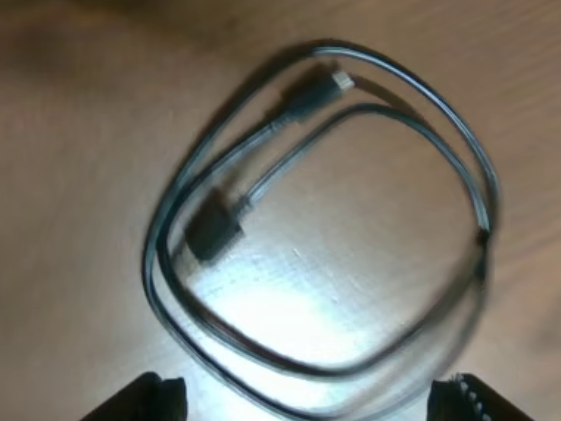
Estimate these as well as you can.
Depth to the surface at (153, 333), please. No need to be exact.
The distance between the lens and the surface at (153, 333) is 21 cm.

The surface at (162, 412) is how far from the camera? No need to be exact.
The surface at (162, 412) has a depth from the camera of 9 cm.

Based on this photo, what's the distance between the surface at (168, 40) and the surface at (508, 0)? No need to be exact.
A straight line from the surface at (168, 40) to the surface at (508, 0) would be 15 cm long.

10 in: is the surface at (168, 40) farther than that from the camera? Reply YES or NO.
NO.

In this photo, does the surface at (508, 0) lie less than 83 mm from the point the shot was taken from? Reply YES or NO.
NO.

